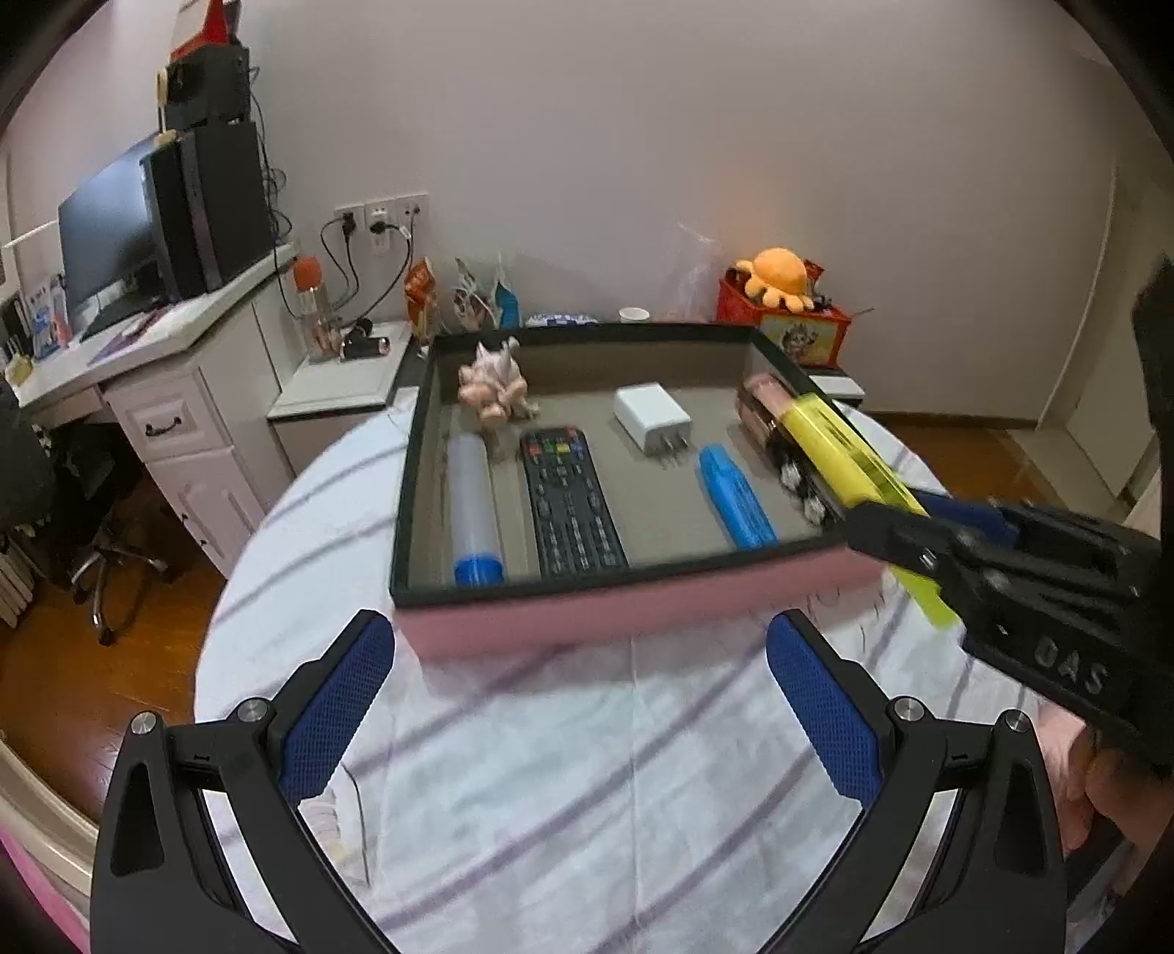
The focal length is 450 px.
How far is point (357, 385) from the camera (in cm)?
88.0
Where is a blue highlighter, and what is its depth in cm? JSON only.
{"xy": [734, 496], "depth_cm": 26.5}
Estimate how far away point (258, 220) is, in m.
0.72
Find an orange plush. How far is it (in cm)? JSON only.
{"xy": [778, 276], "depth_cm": 94.0}
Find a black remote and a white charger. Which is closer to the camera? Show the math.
Black remote: pixel (569, 503), depth ~ 25.5 cm
White charger: pixel (654, 419), depth ~ 30.4 cm
Depths: 25.5 < 30.4
Closer: black remote
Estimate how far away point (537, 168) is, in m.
0.88
